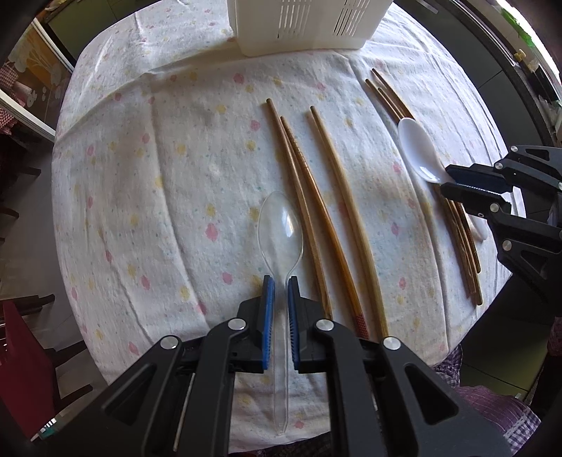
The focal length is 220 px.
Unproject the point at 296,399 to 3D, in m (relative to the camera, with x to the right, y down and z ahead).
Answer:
(0.013, 0.124, 0.122)

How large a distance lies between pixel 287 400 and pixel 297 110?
0.21 meters

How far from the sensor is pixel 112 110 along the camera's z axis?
0.13m

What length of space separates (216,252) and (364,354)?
99 mm

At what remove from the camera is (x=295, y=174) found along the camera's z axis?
0.439 ft

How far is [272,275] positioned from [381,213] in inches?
3.42

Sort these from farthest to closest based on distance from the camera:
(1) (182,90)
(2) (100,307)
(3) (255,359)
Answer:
(1) (182,90), (2) (100,307), (3) (255,359)

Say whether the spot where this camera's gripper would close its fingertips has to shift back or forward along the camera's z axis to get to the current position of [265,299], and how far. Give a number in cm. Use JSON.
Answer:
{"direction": "back", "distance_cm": 3.4}

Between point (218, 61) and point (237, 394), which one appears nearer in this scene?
point (237, 394)

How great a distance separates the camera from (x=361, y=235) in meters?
0.13

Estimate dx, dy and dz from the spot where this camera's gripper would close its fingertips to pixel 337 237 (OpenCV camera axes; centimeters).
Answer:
(3.7, -3.0, 0.2)

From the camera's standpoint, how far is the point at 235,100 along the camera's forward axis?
0.455 feet

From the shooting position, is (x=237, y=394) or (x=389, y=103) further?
(x=389, y=103)

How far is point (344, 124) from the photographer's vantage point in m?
0.14

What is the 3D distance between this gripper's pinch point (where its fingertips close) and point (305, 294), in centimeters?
1.8

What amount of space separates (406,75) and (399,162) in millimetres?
126

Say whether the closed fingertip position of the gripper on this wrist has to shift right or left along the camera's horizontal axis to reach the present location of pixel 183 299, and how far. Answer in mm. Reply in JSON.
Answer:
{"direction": "left", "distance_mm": 60}

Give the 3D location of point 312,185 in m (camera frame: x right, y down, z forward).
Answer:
(0.021, -0.028, 0.133)

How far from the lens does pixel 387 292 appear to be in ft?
0.45

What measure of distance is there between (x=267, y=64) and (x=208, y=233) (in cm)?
14.6

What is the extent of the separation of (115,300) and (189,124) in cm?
14.0

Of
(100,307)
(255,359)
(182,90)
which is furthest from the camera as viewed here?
(182,90)

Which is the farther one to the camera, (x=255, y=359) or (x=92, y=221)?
(x=92, y=221)

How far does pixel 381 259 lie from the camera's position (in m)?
0.14

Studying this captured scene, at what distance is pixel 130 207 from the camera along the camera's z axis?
12.5 cm

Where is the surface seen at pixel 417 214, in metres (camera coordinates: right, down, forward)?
(0.108, -0.012, 0.144)

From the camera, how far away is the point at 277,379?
0.12 m
